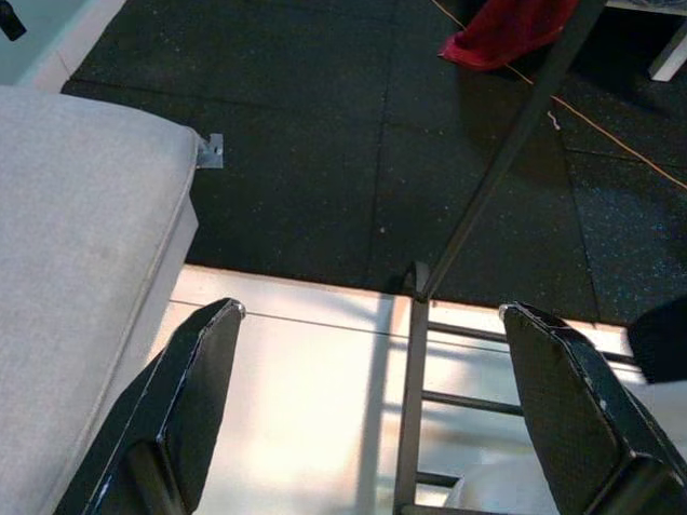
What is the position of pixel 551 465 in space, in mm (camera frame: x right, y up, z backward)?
(42, -42, -88)

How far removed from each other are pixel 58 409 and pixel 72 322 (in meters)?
0.078

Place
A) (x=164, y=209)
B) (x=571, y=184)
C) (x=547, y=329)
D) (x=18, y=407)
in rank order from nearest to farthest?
1. (x=547, y=329)
2. (x=18, y=407)
3. (x=164, y=209)
4. (x=571, y=184)

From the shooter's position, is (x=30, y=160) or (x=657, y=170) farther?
(x=657, y=170)

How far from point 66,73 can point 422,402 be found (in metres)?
1.043

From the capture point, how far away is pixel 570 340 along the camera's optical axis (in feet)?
0.278

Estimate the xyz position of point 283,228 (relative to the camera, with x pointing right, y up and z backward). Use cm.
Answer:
(-11.8, 5.8, -86.7)

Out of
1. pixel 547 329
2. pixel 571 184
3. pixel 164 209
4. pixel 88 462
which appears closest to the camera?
pixel 88 462

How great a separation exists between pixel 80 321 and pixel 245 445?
1.165 ft

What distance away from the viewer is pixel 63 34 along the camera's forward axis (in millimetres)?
965

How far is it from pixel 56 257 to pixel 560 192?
0.963 metres

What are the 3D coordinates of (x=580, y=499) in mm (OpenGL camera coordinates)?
(43, -43, -78)

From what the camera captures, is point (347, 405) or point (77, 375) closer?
point (77, 375)

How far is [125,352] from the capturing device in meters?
0.411

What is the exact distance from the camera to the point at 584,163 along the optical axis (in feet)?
3.426

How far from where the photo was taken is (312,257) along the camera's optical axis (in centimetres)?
83.3

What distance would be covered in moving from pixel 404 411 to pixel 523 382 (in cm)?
59.4

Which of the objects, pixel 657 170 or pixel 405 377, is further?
pixel 657 170

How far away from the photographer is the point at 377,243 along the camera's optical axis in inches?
33.58

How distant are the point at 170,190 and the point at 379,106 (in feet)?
2.354

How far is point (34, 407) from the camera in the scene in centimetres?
35.7

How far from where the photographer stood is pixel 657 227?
0.921 metres

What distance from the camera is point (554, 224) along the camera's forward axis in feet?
3.039
